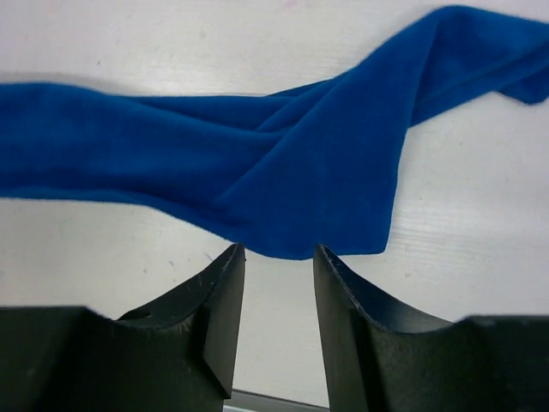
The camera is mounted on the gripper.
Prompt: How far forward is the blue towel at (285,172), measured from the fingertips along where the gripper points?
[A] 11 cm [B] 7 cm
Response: A

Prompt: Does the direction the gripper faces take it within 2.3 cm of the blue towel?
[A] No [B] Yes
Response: A

